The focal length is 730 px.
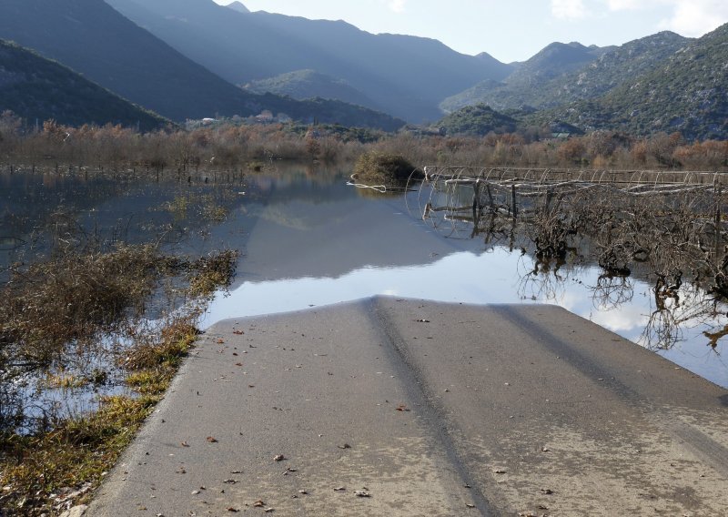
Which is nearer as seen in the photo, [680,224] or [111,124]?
[680,224]

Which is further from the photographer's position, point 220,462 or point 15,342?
point 15,342

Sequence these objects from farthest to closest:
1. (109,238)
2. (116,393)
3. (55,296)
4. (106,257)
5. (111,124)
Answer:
(111,124)
(109,238)
(106,257)
(55,296)
(116,393)

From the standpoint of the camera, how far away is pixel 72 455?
18.8 feet

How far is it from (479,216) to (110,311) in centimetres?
1759

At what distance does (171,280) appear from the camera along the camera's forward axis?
12.9 meters

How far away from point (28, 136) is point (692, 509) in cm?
4646

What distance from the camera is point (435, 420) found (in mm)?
6617

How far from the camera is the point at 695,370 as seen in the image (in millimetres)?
8641

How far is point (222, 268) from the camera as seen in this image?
13.9 m

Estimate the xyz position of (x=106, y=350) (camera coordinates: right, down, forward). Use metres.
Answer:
(-3.01, 1.08, 8.57)

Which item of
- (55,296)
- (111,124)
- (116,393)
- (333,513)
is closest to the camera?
(333,513)

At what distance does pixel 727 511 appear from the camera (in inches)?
197

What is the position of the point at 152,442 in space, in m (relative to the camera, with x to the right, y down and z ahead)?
(-1.74, 1.51, 6.02)

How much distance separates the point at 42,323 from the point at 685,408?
7.34m

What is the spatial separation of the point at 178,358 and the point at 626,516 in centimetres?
520

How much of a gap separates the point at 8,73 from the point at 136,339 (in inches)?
2352

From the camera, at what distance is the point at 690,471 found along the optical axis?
223 inches

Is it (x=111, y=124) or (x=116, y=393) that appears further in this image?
(x=111, y=124)

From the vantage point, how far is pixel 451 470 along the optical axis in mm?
5570

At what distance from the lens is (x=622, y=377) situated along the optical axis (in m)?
8.04

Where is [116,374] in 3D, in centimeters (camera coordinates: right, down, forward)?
(-269, 126, 794)

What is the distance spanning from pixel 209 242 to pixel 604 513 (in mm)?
13574
